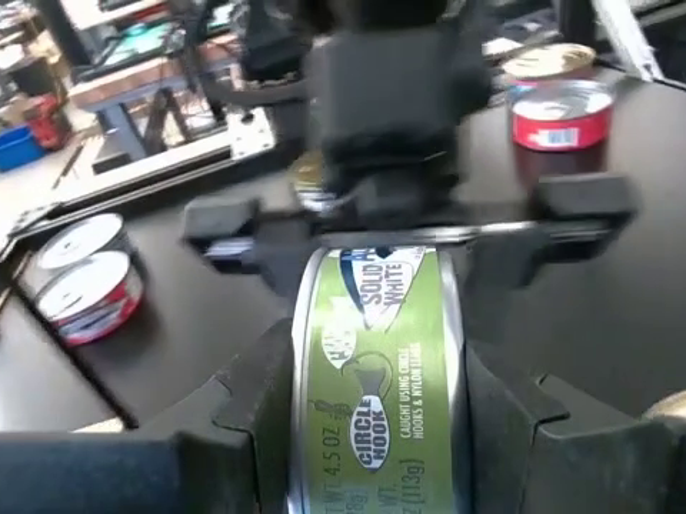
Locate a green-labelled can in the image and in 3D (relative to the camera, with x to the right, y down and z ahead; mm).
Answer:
[378, 374], at (6, 22, 85)

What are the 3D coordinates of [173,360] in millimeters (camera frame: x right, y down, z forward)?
(-125, 76, 335)

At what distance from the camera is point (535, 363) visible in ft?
0.863

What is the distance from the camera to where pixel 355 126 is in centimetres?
15.4

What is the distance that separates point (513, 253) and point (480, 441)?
11.1cm

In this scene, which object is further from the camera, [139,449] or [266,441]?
[266,441]

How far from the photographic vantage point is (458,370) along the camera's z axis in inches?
3.34

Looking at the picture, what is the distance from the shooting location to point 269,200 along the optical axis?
49.4 centimetres

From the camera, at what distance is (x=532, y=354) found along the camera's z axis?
268mm

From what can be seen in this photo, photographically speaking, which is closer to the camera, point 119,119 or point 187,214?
point 187,214

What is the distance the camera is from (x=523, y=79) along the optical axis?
1.578ft

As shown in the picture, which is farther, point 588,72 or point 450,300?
point 588,72

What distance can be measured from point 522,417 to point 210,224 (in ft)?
0.512

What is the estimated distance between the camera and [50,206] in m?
0.597

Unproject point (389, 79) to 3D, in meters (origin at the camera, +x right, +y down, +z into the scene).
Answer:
(0.015, -0.057, 0.151)

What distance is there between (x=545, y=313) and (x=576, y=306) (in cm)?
1.9

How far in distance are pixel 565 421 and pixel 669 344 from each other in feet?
0.790

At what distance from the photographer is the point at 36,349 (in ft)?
1.273
